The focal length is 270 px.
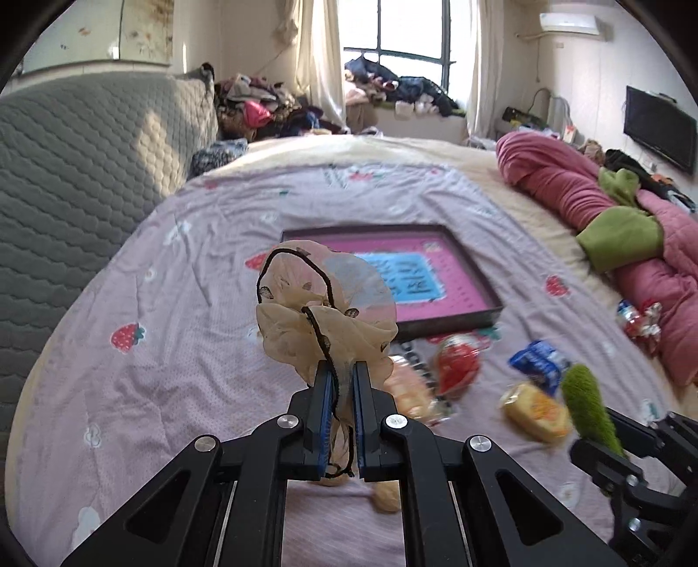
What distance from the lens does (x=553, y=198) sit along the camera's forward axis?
25.48 inches

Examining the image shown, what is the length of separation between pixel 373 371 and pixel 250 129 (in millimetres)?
1753

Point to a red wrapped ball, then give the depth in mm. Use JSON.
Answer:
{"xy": [458, 364], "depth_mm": 238}

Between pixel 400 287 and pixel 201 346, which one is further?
pixel 400 287

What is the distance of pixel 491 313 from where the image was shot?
1.044 feet

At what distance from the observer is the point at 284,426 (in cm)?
7.7

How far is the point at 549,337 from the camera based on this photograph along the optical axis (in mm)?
301

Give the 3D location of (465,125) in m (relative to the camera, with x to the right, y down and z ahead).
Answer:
(1.332, -1.919, 2.313)

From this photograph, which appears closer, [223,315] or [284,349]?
[284,349]

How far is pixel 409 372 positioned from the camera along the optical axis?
25.6cm

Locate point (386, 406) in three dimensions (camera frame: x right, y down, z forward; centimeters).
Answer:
(1.5, 3.8, 9.0)

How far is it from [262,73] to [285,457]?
2.752 meters

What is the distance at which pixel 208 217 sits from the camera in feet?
1.798

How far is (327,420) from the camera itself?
0.275ft

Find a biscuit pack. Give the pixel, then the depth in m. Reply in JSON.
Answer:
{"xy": [408, 388], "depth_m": 0.241}

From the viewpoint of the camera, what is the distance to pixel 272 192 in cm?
63.9

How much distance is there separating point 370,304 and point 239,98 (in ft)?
6.356

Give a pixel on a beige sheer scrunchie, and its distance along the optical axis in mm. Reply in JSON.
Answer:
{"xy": [325, 314], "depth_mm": 111}

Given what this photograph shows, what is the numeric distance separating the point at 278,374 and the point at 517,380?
274 mm

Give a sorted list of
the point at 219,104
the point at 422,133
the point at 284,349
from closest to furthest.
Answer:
1. the point at 284,349
2. the point at 219,104
3. the point at 422,133
